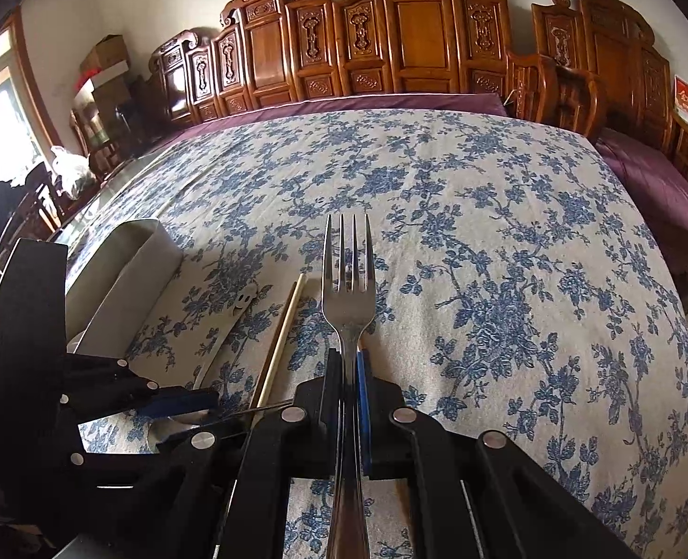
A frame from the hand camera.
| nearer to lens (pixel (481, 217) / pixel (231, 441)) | pixel (231, 441) |
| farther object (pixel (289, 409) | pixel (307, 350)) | pixel (307, 350) |
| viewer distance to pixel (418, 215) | 26.7 centimetres |
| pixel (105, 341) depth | 19.6 centimetres |
